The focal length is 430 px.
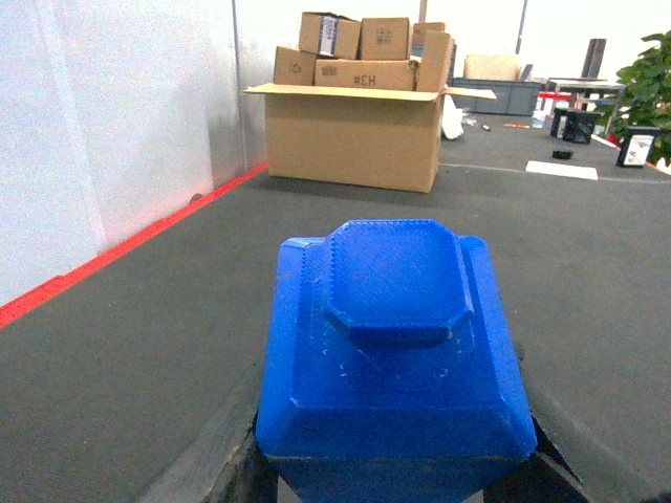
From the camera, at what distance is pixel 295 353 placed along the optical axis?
0.225ft

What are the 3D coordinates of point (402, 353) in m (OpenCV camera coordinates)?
(0.009, 0.014, 0.066)

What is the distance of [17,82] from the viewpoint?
1.899ft

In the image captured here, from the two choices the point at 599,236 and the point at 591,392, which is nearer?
the point at 591,392

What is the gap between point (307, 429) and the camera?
6.4cm

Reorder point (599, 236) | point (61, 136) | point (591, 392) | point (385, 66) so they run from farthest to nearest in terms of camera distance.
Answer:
1. point (385, 66)
2. point (599, 236)
3. point (61, 136)
4. point (591, 392)

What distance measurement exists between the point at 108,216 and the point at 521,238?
31.27 inches

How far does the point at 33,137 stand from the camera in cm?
61.0

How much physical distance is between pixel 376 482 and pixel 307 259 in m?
0.04

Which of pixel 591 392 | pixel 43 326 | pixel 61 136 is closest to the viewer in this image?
pixel 591 392

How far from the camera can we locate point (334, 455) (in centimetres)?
6.7

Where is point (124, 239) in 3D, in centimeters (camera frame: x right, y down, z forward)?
(-42.5, -4.5, 81.5)

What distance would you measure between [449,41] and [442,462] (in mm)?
1055

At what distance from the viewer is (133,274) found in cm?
68.4

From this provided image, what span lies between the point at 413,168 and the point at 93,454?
91.6 centimetres

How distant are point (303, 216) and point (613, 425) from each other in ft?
2.25

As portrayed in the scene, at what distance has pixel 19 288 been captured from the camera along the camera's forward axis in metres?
0.62

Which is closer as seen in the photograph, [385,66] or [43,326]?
[43,326]

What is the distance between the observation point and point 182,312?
1.926 feet

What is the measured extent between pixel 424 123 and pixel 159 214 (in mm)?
649

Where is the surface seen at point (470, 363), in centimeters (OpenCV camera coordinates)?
(2.0, 1.6, 6.7)

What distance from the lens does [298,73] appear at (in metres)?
1.11

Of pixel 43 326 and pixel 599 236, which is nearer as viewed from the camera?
pixel 43 326
